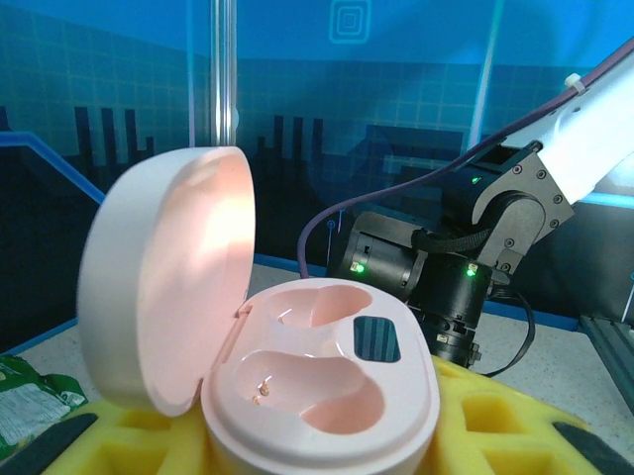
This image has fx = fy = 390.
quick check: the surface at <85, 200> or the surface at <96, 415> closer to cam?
The surface at <96, 415> is nearer the lens.
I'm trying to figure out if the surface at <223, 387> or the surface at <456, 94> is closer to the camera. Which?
That's the surface at <223, 387>.
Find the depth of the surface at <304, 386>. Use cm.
That's 6.5 centimetres.
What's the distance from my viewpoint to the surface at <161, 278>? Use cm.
Estimated at 6.1 centimetres.
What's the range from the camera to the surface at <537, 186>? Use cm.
About 26.3 centimetres from the camera.
